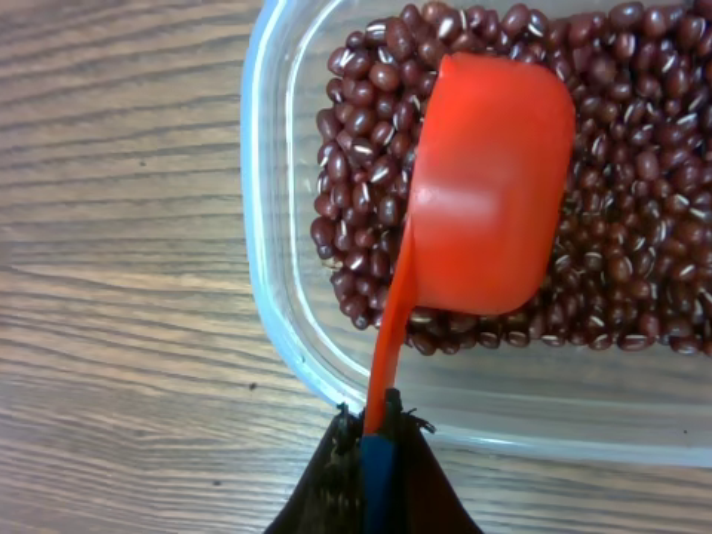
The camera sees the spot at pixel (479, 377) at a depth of 180 mm.
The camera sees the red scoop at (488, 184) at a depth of 97 mm.
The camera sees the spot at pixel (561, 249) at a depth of 127 mm.
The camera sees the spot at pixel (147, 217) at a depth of 203 mm.
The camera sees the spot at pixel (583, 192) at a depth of 124 mm.
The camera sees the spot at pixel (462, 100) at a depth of 100 mm.
